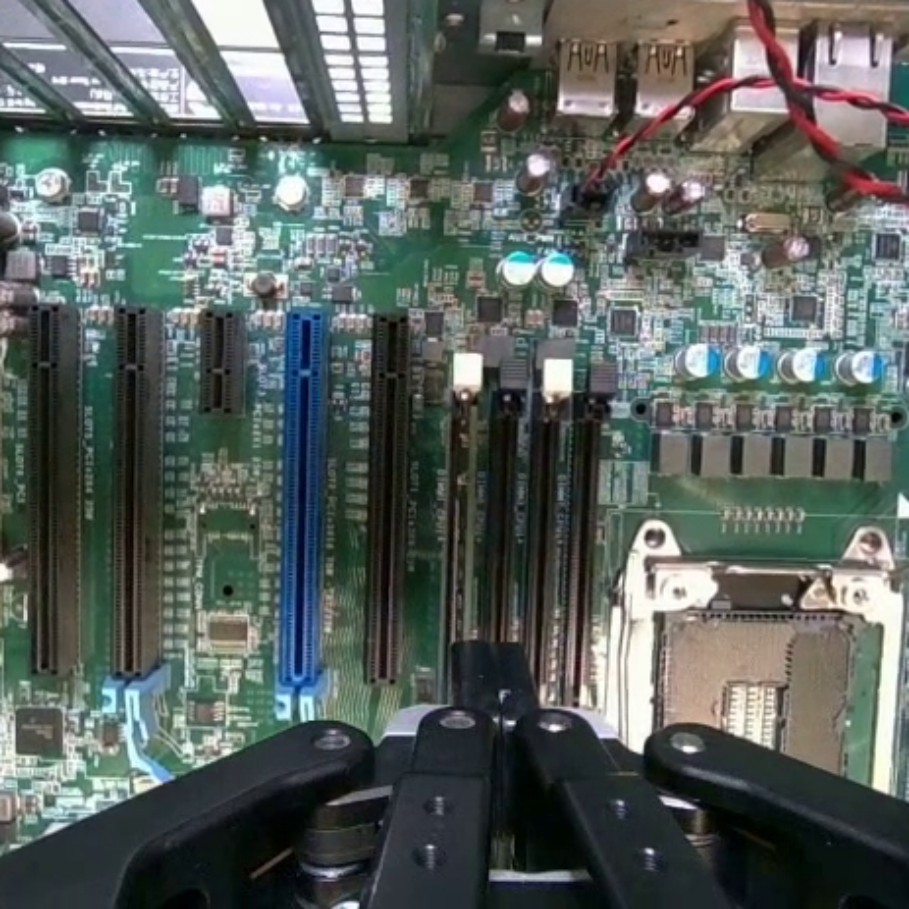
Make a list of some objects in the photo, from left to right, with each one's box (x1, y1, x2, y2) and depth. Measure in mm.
- black RAM slot: [26, 304, 82, 675], 185 mm
- black expansion slot: [112, 306, 165, 677], 182 mm
- black RAM slot: [198, 308, 247, 416], 183 mm
- blue expansion slot: [275, 308, 328, 721], 185 mm
- black RAM slot: [365, 314, 410, 683], 186 mm
- cylindrical capacitor: [514, 151, 554, 196], 179 mm
- cylindrical capacitor: [662, 179, 709, 214], 181 mm
- cylindrical capacitor: [673, 344, 717, 381], 188 mm
- cylindrical capacitor: [775, 348, 821, 385], 188 mm
- cylindrical capacitor: [832, 349, 883, 387], 188 mm

